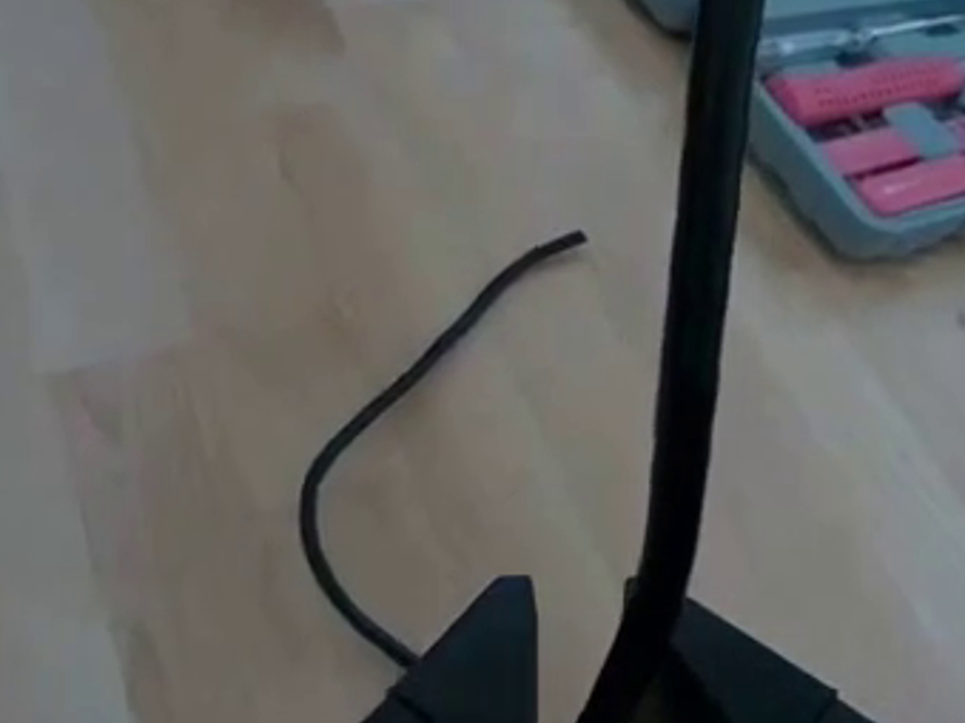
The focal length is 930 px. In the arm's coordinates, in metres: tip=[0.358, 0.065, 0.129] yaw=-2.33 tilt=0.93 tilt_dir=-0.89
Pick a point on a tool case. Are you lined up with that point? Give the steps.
Tool case: at (957, 132)
Where the gripper would land, going straight down: (584, 611)
Gap right in the picture ~ 0.203 m
Gap up in the picture ~ 0.275 m
Picture right, in the arm's axes = (cos(yaw), sin(yaw)) = (cos(-2.33), sin(-2.33)) = (-0.688, -0.725)
Picture up, in the arm's axes = (-sin(yaw), cos(yaw)) = (0.725, -0.688)
Move = gap right * picture right + gap up * picture up = 0.203 * (-0.688, -0.725) + 0.275 * (0.725, -0.688) = (0.060, -0.336) m
New position = tip + move = (0.358, 0.065) + (0.060, -0.336) = (0.418, -0.271) m
Length of the move = sqrt(0.060**2 + (-0.336)**2) = 0.341 m
Lined up (within 0.02 m)? 0.341 >= 0.02, so no
